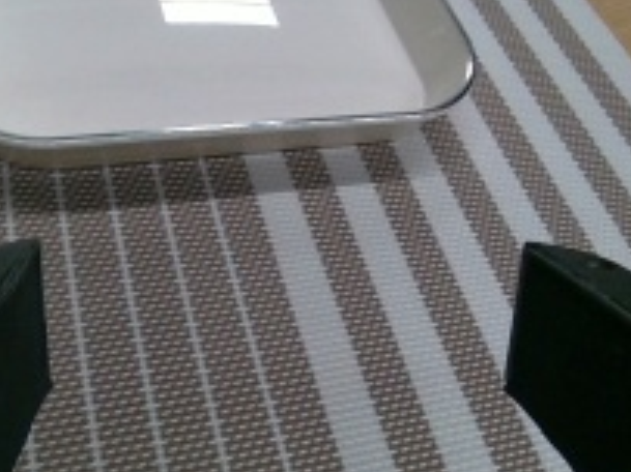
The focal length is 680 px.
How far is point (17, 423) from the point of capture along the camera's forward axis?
80 mm

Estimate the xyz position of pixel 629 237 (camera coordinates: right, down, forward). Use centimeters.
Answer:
(8.7, 0.1, 20.4)

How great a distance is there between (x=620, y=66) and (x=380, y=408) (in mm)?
163

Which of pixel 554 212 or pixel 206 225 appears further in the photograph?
pixel 554 212

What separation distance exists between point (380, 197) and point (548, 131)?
6.7 cm

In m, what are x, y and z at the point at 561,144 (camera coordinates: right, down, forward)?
(0.074, -0.028, 0.219)

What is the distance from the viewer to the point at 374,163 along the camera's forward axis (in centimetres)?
19.6

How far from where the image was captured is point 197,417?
0.141 metres

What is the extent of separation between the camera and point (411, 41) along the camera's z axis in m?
0.224

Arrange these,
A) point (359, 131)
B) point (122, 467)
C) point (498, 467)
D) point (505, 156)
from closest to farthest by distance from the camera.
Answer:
point (122, 467), point (498, 467), point (359, 131), point (505, 156)

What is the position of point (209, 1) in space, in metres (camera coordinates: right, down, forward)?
(-0.035, -0.076, 0.217)

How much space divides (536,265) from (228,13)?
154mm

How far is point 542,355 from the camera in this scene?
93mm

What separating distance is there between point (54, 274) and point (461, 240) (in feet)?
0.348

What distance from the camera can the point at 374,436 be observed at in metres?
0.150

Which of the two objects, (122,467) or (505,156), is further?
(505,156)

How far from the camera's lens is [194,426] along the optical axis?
5.52 inches

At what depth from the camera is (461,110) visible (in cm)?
21.7

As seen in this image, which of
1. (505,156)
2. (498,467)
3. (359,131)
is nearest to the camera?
(498,467)

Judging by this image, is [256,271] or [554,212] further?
[554,212]

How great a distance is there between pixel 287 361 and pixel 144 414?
3.5 cm

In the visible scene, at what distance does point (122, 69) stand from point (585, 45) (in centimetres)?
16.3

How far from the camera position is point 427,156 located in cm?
20.2
